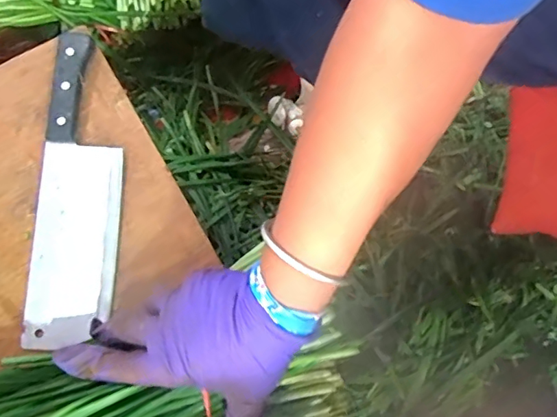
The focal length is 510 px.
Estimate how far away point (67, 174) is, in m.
0.433
